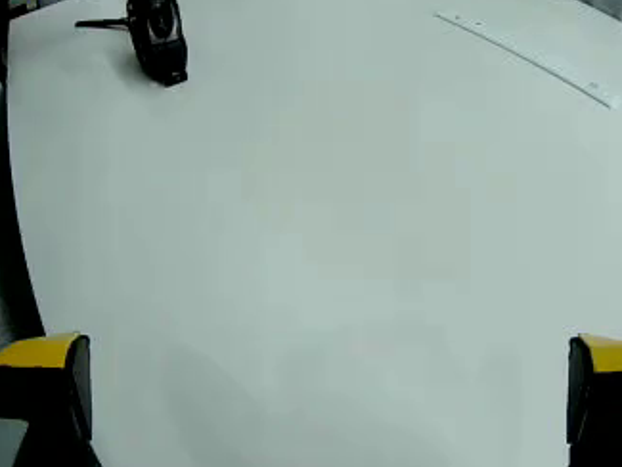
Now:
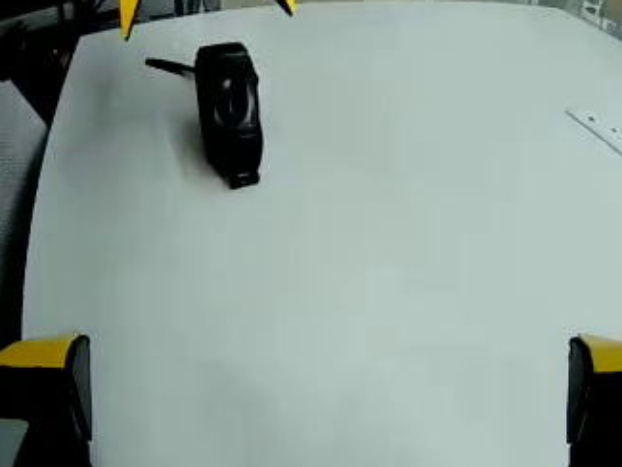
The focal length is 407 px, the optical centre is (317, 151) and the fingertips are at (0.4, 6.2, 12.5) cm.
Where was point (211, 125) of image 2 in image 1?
[145, 42]
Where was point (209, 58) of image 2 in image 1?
out of view
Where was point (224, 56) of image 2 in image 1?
out of view
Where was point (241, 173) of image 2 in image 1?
[173, 73]
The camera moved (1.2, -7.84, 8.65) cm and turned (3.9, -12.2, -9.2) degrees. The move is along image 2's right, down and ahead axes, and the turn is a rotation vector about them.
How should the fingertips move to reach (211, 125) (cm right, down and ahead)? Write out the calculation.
Match in image 1: (145, 42)
Lens distortion: too large to triangulate
Depth by eye: about 30.0 cm
Right of the camera: about -8.0 cm
Down from the camera: about -2.0 cm
Offset = (right, down, depth) - fingertips = (-8.0, -2.0, 30.0) - (0.4, 6.2, 12.5) = (-8.4, -8.2, 17.5) cm
Is that point where the fingertips would close? no
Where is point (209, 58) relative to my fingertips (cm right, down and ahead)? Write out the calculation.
Match in image 1: out of view, so can't triangulate
Depth by eye: about 29.9 cm
Right of the camera: about -8.3 cm
Down from the camera: about -7.2 cm
Offset = (right, down, depth) - fingertips = (-8.3, -7.2, 29.9) - (0.4, 6.2, 12.5) = (-8.7, -13.4, 17.4) cm
Is that point where the fingertips would close? no
